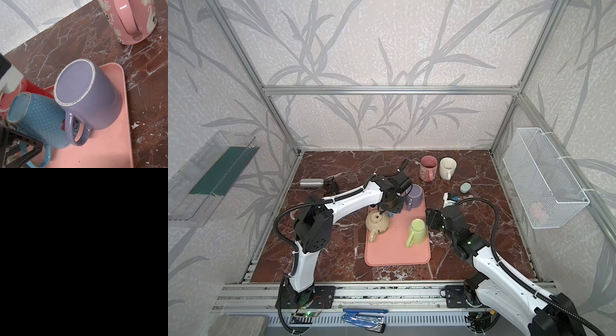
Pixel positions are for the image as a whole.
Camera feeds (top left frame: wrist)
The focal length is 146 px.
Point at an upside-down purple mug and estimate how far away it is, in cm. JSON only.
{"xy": [86, 94], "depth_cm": 18.8}
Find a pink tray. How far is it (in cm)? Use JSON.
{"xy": [95, 154], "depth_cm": 24.6}
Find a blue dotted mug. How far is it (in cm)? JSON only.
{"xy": [42, 121], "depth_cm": 22.5}
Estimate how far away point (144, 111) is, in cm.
23.6
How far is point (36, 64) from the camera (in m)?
0.473
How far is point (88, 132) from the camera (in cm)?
24.4
